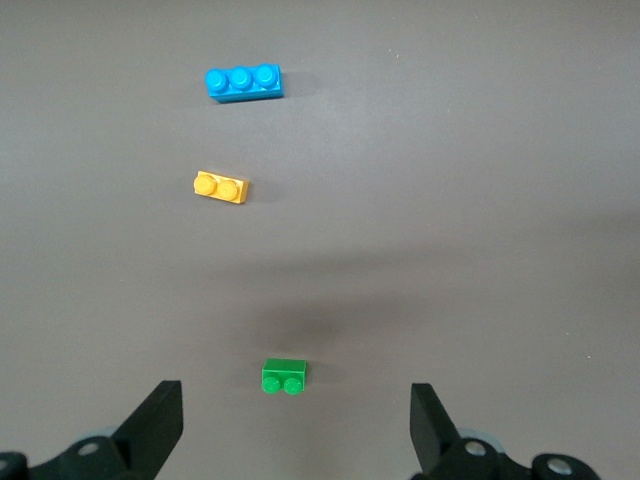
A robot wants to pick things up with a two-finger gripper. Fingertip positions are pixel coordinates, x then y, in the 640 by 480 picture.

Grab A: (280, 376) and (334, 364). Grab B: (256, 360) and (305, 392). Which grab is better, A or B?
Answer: B

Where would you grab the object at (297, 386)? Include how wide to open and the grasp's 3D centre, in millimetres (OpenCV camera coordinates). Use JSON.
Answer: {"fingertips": [[259, 372], [308, 374]], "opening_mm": 74, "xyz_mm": [-58, 195, 584]}

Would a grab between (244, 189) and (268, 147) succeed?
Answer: No

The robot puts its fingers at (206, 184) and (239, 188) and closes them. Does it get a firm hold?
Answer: No

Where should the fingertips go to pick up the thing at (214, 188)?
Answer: [[220, 204], [227, 169]]

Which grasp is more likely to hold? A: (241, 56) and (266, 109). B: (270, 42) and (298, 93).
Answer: A

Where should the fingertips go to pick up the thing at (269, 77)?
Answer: [[244, 63], [248, 104]]

